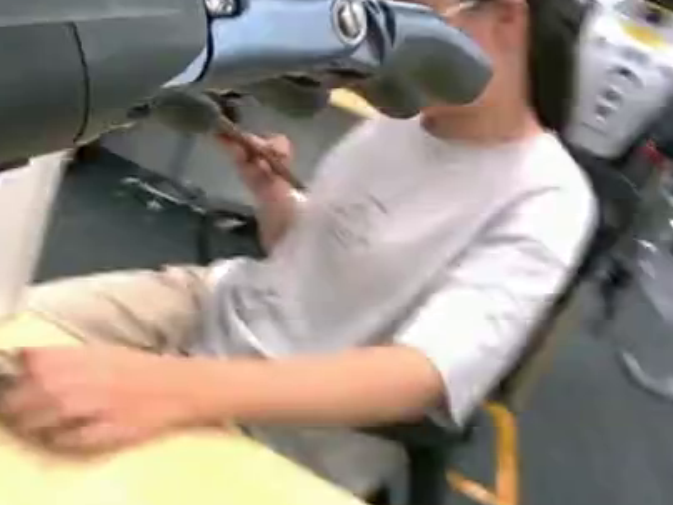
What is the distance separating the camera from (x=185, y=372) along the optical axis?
498 mm

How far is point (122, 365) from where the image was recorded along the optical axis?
0.479 m

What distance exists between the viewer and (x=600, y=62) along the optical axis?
5.107 feet

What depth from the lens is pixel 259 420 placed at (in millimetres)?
520

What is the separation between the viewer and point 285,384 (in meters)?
0.523

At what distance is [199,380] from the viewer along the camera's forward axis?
0.499 m

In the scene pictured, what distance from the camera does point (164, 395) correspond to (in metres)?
0.480

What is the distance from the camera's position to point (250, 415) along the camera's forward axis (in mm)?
516

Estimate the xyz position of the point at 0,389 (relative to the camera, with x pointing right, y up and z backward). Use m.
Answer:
(-0.224, -0.091, -0.465)

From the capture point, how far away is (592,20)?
1564mm
